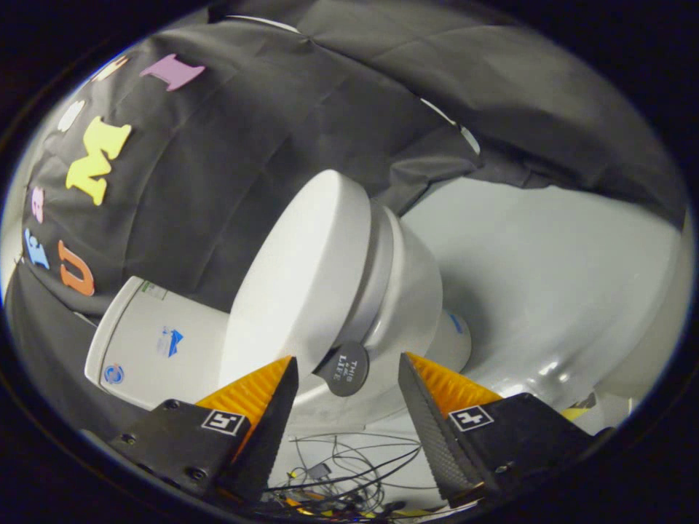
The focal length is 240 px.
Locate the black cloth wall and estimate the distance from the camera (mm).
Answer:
(285,124), 719 mm

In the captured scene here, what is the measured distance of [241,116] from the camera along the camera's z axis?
2.079 feet

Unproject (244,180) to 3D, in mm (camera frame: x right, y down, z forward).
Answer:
(-415, -373, 807)

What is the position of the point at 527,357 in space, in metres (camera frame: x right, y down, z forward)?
(0.362, 0.221, 0.330)

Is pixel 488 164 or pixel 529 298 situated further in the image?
pixel 488 164

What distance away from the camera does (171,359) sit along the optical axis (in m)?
0.346

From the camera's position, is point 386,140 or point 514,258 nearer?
point 514,258

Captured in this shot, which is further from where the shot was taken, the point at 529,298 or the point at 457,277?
the point at 457,277

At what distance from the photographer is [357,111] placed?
0.724m

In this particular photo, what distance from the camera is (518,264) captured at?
0.475 m

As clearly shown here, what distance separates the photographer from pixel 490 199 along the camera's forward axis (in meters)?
0.668

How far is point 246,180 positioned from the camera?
81.1 centimetres

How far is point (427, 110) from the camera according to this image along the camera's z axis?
71.2 centimetres

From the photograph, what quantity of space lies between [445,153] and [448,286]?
0.640 meters

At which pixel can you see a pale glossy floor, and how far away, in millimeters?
(533,291), 405 millimeters

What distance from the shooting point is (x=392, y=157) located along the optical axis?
915 mm

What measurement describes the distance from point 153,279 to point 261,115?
0.993 meters

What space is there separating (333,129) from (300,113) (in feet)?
0.517

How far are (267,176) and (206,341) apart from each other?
28.30 inches

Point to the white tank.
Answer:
(157, 342)
